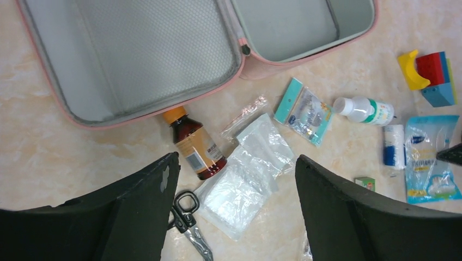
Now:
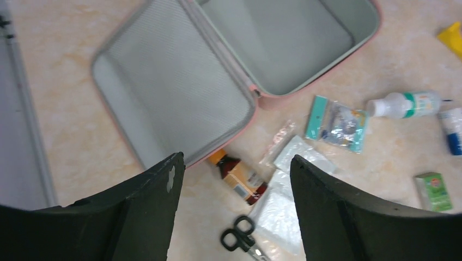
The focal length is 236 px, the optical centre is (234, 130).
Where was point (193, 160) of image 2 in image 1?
[142, 111]
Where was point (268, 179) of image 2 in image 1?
[228, 154]
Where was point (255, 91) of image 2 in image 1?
[244, 46]
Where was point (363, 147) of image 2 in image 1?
[321, 142]
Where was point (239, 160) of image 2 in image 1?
[201, 125]
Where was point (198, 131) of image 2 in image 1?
[160, 76]
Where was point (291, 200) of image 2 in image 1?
[245, 182]
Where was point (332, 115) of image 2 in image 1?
[303, 102]
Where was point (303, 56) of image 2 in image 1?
[289, 33]
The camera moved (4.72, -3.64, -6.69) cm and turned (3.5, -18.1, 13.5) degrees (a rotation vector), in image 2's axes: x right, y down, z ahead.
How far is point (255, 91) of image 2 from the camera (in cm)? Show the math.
Same point in image 1: (244, 46)
Lens distortion: small
Corrected for the turn = (244, 46) rotated by (-3.5, 18.1, -13.5) degrees = (301, 49)
Disparity in x = 301 - 255 = 46 px
Pixels from centre = 301 - 234 = 67 px
Depth = (focal length * move right - pixels from centre * move ahead) / disparity = (236 * 4.72 - 67 * (-6.69)) / 46 = (1113.92 - (-448.23)) / 46 = 1562.15 / 46 = 34.0 cm
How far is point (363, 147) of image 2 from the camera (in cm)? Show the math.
Same point in image 1: (321, 142)
Lens distortion: small
Corrected for the turn = (321, 142) rotated by (-3.5, 18.1, -13.5) degrees = (423, 125)
Disparity in x = 423 - 363 = 60 px
Pixels from centre = 423 - 234 = 189 px
Depth = (focal length * move right - pixels from centre * move ahead) / disparity = (236 * 4.72 - 189 * (-6.69)) / 60 = (1113.92 - (-1264.41)) / 60 = 2378.33 / 60 = 39.6 cm
